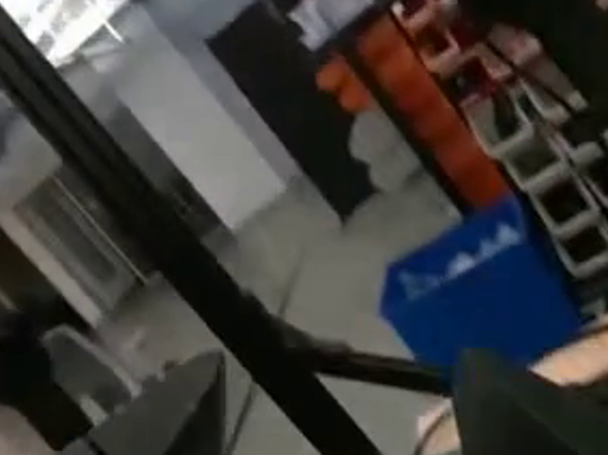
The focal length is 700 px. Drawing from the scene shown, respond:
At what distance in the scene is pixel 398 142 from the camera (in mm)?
2746

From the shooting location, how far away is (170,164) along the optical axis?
534.5 cm

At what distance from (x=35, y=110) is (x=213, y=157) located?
4837mm

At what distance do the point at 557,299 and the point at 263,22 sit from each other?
3188mm

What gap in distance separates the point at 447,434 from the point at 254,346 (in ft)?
0.909

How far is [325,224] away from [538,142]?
10.353 ft

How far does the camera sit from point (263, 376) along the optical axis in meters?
0.618

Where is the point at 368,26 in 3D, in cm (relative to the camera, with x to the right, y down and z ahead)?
(23.3, -74.0, 262.5)

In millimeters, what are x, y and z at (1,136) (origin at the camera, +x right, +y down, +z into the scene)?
(-2234, -668, 5038)

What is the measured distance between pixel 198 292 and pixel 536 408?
53.3 centimetres

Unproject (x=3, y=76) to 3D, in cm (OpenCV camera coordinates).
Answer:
(-24.2, -12.1, 55.2)

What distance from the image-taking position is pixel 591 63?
0.526m

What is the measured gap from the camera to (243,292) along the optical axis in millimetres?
606

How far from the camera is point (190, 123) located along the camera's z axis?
5.299 m

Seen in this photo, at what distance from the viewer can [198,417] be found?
0.266 feet

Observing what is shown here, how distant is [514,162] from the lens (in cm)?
223.0

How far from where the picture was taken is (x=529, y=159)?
2.220 m

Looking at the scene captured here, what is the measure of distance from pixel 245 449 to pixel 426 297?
138.4 centimetres
